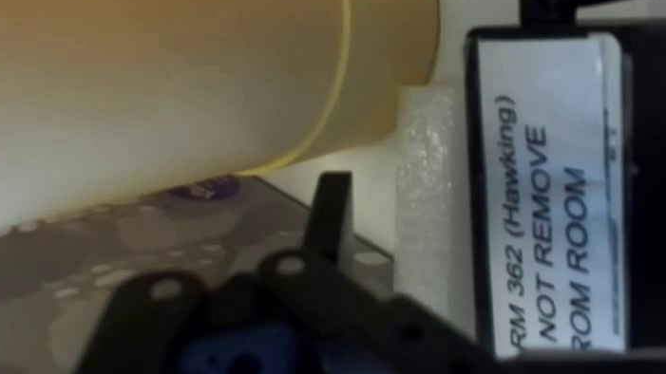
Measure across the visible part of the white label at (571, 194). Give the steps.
Physical span ≈ 2.8 cm
Opposite edges: (486, 198), (622, 192)
Apparent span = √((622 − 486)² + (198 − 192)²) = 136 px
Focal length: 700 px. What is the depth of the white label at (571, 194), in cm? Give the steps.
Depth = focal length × physical span / apparent span = 700 × 2.8 / 136 = 14.4 cm
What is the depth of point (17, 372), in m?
0.156
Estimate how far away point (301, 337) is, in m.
0.104
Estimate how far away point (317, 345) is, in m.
0.098
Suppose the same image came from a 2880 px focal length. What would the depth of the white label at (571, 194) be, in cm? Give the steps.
Depth = focal length × physical span / apparent span = 2880 × 2.8 / 136 = 59.3 cm
